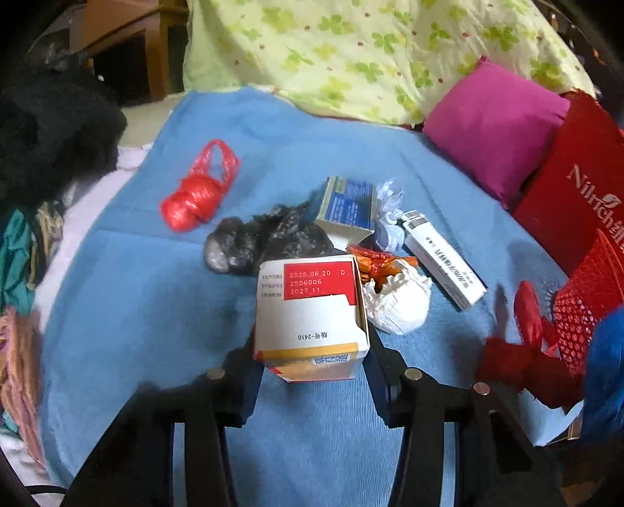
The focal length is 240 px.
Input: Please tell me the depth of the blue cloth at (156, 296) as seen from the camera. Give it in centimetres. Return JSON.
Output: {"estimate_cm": 19.5}
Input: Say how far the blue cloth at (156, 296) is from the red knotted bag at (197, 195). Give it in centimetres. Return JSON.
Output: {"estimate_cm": 11.4}
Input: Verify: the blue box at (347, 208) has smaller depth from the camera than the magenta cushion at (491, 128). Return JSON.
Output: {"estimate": true}
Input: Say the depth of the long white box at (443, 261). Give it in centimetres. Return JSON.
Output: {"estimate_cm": 21.8}
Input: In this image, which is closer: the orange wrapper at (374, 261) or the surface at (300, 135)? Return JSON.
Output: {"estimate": "orange wrapper at (374, 261)"}
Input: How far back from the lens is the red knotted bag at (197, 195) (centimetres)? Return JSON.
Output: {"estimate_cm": 22.8}
